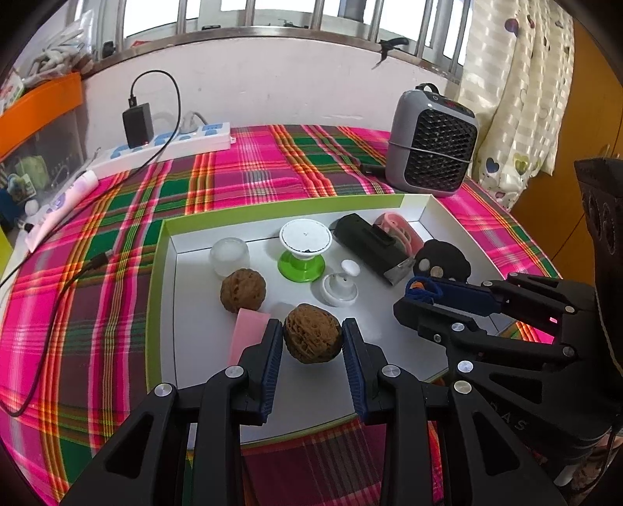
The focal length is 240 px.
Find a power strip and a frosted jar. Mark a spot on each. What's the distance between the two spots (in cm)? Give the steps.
Power strip: pixel (168, 146), depth ≈ 27.2 cm
Frosted jar: pixel (230, 256), depth ≈ 15.0 cm
Gap in the image plane ≈ 22.8 cm
Depth gap = 27.2 - 15.0 = 12.2 cm
Total distance = √(gap in the image plane² + depth gap²) = √(22.8² + 12.2²) = 25.9 cm
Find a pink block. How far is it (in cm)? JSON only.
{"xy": [249, 335], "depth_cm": 11.3}
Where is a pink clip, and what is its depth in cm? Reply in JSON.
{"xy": [401, 230], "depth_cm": 19.3}
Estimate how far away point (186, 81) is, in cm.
32.2
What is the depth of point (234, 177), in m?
0.254
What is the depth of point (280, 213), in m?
0.174
